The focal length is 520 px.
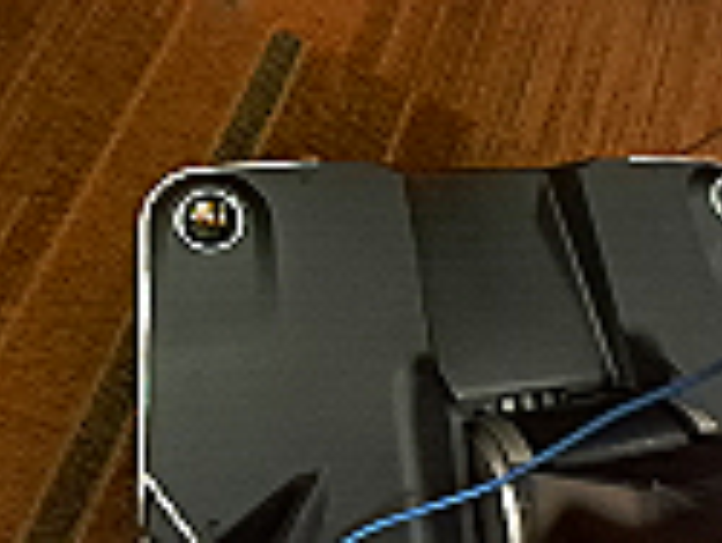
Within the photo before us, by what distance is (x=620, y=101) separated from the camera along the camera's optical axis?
89.2cm

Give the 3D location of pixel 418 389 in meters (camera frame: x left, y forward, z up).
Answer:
(-0.046, 0.416, -0.095)

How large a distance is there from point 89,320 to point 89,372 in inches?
2.57

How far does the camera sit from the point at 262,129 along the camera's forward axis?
778 millimetres

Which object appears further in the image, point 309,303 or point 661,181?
point 661,181

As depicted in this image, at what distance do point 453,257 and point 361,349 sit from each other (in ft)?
0.46

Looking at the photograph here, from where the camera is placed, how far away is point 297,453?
40.1 centimetres

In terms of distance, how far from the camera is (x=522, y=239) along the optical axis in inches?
20.88

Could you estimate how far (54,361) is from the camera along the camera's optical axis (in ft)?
2.23

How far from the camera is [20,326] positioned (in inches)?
26.82

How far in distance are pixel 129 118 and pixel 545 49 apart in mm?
663

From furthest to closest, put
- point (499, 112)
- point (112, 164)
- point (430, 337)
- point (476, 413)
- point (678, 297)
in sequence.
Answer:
point (499, 112), point (112, 164), point (678, 297), point (430, 337), point (476, 413)

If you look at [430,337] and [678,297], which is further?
[678,297]

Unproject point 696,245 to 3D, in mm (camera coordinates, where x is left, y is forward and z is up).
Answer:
(-354, 527, 27)

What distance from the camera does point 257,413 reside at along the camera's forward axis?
1.341ft

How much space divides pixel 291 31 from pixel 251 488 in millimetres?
650

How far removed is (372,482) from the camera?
0.39 metres

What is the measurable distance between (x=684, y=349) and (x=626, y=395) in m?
0.11

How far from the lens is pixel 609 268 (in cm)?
49.8

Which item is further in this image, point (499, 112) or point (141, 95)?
point (499, 112)

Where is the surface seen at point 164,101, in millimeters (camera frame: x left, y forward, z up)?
(271, 754, 237)

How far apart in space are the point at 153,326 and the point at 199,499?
13.3 cm

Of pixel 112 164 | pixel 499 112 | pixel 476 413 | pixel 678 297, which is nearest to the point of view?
pixel 476 413
